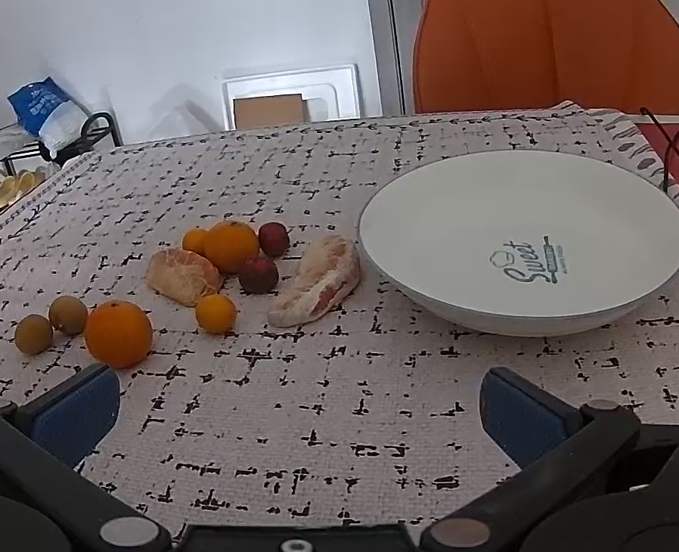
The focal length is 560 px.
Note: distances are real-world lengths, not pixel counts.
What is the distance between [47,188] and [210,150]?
0.205 m

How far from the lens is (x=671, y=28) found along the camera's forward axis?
71.6 centimetres

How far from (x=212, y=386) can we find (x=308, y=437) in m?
0.067

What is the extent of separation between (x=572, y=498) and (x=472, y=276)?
28.2cm

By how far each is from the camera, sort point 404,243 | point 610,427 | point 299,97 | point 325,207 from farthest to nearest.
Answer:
point 299,97
point 325,207
point 404,243
point 610,427

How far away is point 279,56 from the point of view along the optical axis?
1789mm

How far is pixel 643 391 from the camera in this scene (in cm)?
24.8

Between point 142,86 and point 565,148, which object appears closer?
point 565,148

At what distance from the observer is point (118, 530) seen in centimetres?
5.7

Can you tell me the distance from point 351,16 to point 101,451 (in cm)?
170.5

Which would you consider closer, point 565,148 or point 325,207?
point 325,207

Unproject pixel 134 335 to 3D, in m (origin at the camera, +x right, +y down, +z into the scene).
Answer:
(-0.116, 0.035, 0.306)

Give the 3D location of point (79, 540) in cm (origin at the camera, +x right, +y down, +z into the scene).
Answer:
(-2.9, 3.1, 5.4)

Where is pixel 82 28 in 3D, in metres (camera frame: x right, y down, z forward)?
(-0.950, -0.914, 1.795)

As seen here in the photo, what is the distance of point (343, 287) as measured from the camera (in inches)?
13.57

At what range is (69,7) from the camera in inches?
69.05

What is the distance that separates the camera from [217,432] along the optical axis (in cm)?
26.6

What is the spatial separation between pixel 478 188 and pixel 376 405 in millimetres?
202

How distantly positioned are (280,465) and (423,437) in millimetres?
66

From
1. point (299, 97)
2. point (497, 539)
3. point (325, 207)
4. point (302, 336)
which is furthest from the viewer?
point (299, 97)

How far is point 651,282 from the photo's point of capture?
0.266m

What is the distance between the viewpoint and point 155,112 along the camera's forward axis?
76.99 inches

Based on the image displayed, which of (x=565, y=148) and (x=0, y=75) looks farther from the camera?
(x=0, y=75)
